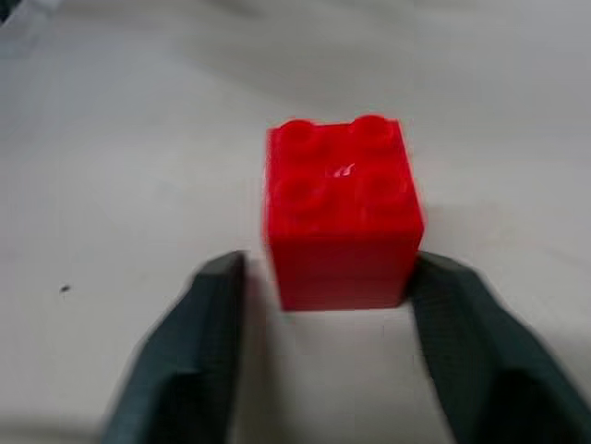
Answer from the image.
depth to point x=283, y=294: 9.1 centimetres
spatial distance the red cube at x=342, y=212 to point x=396, y=166: 1.8 centimetres
the red cube at x=342, y=212 camera range: 7.9 centimetres
point x=473, y=310 observed depth: 7.1 centimetres
range point x=276, y=256 to point x=473, y=310: 4.2 centimetres
3D distance between point x=240, y=271 and point x=283, y=294: 1.3 centimetres
lens-to-point x=276, y=256 distance: 8.4 centimetres
point x=240, y=271 distance from lens: 9.5 centimetres
